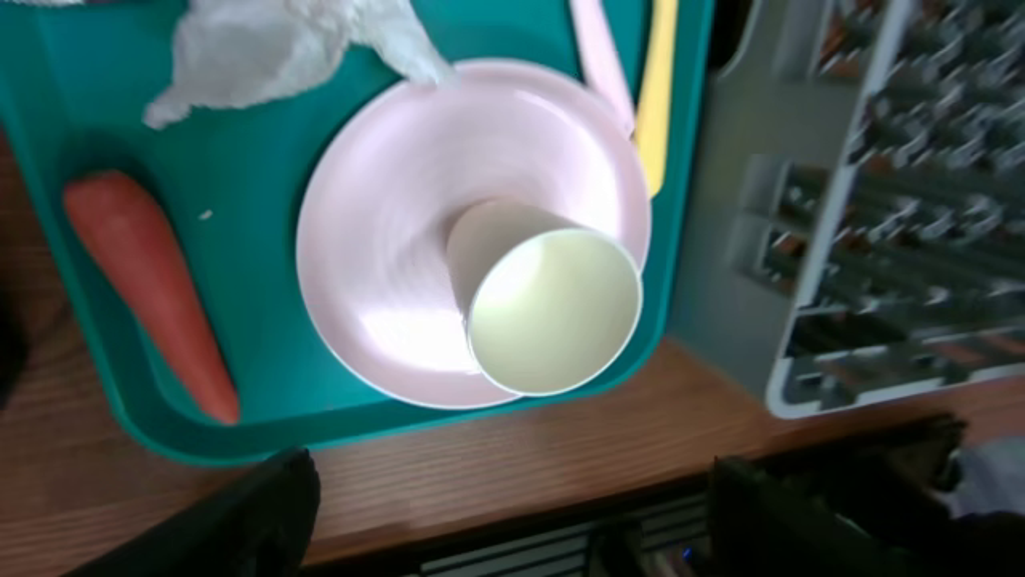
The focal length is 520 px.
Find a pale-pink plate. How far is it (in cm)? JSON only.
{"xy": [506, 135], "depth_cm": 26.0}
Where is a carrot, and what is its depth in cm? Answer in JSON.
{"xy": [116, 215], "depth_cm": 20.1}
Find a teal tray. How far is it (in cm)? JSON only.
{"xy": [226, 165], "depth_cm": 23.0}
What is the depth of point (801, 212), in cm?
23.8
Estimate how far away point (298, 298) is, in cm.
26.4
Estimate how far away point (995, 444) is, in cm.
59.3
